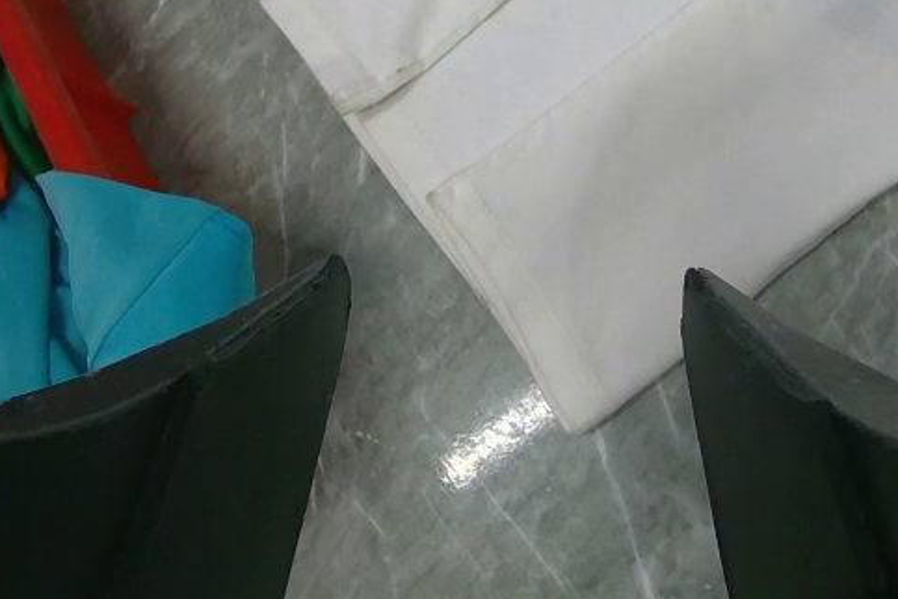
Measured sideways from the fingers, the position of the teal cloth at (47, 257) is 23 centimetres left.
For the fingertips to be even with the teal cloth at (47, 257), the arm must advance 11 centimetres.
